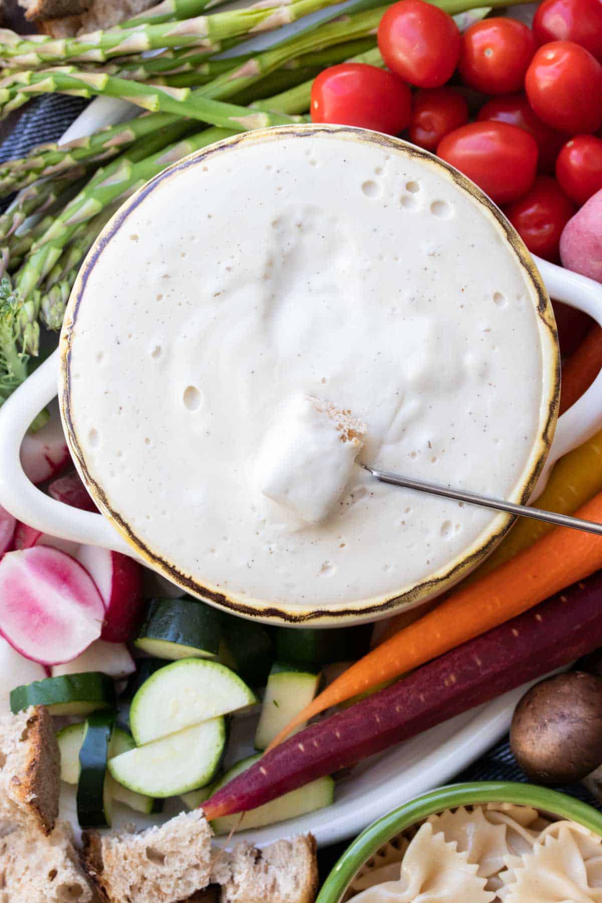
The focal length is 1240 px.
The zucchini slice at (186, 698) has a width of 0.042 m.
Checking the yellow glazed rim against the pink radish at (116, 591), the farther from the camera turns out to be the pink radish.
From the image, the width of the yellow glazed rim is estimated at 0.148 m.
